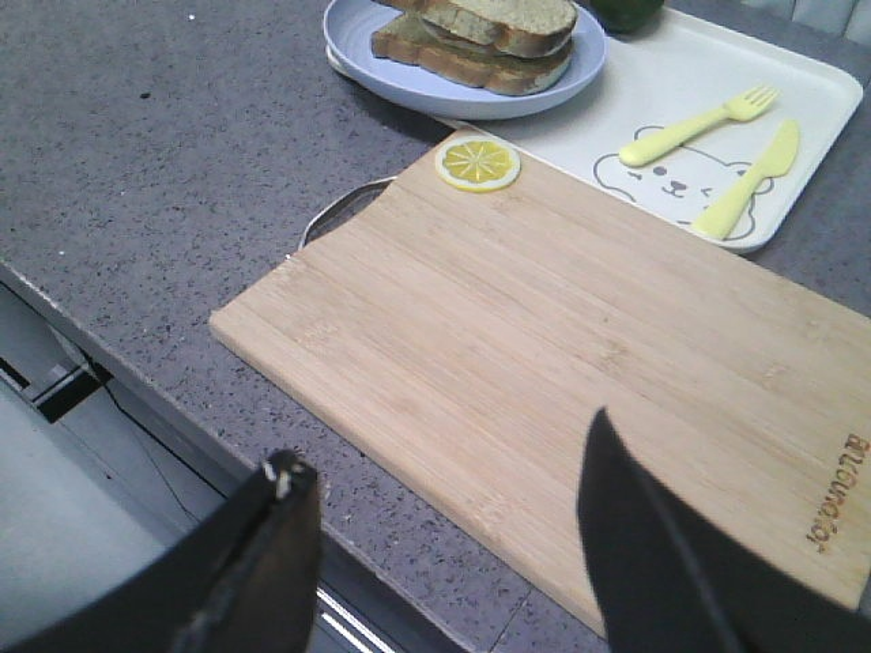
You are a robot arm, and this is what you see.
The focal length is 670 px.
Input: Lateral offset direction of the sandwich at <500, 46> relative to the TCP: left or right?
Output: Right.
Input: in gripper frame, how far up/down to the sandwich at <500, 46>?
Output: The gripper should go 7.9 centimeters up.
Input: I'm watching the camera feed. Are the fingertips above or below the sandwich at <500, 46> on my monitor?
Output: The fingertips appear below the sandwich at <500, 46> in the camera image.
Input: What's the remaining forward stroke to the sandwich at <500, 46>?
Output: Around 42.4 centimeters to go.
